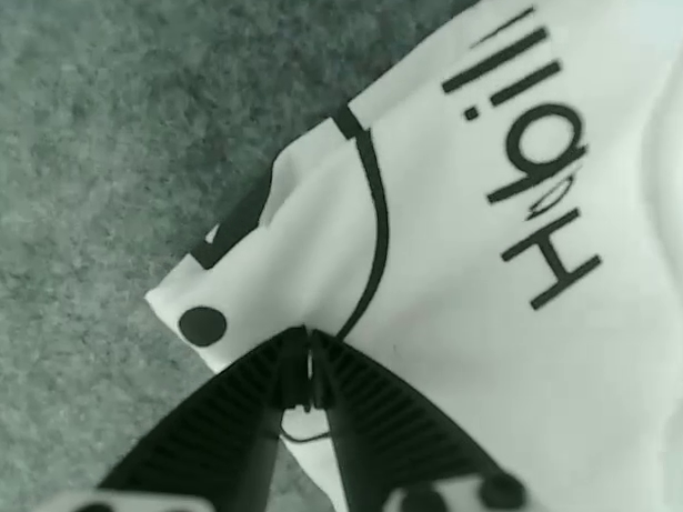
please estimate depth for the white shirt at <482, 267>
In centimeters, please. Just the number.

12.0

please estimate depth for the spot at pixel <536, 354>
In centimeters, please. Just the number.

12.6

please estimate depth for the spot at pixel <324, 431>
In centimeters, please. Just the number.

13.2

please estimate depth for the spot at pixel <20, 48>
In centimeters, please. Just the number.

11.7

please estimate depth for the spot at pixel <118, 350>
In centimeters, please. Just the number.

13.8

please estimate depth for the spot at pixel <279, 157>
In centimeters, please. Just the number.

12.1

